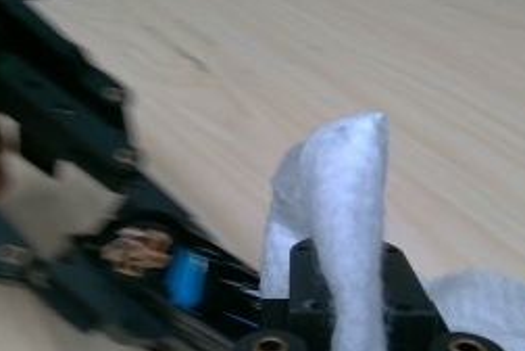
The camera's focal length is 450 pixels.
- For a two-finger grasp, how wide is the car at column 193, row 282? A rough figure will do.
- 1 centimeter.
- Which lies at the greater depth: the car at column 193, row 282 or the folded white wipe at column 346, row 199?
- The car.
